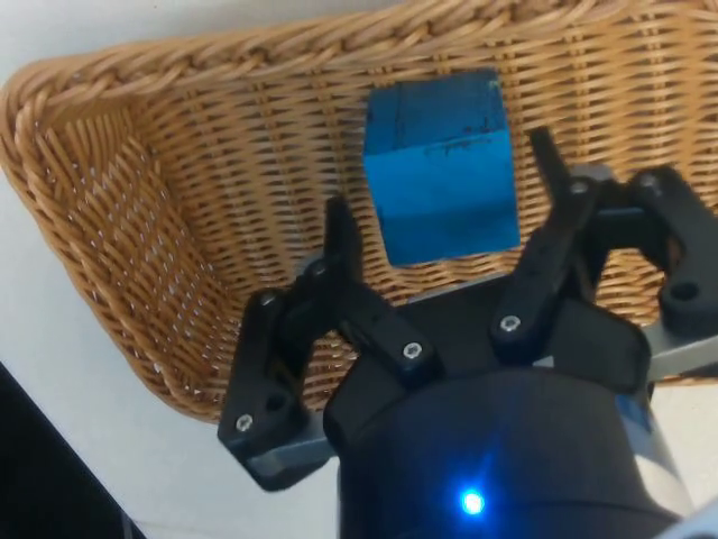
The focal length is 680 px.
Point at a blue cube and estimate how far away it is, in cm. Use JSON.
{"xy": [443, 168], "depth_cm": 22.8}
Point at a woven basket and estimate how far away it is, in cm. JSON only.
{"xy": [169, 191], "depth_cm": 30.7}
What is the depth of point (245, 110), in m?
0.276
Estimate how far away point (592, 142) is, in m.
0.279
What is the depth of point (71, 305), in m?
0.381
